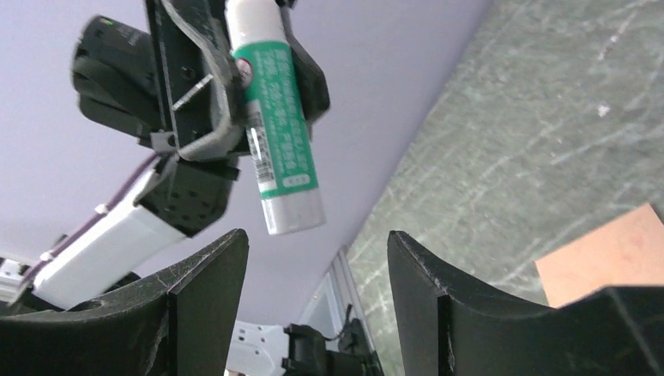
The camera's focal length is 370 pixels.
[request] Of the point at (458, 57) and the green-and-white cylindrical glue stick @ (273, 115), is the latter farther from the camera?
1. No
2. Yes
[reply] 1
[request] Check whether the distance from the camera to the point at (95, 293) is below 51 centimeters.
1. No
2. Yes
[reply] 2
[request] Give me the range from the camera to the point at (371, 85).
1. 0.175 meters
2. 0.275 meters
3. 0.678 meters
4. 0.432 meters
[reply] 3
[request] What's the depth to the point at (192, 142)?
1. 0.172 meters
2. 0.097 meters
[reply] 1
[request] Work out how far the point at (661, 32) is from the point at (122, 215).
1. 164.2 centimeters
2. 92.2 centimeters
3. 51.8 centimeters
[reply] 3
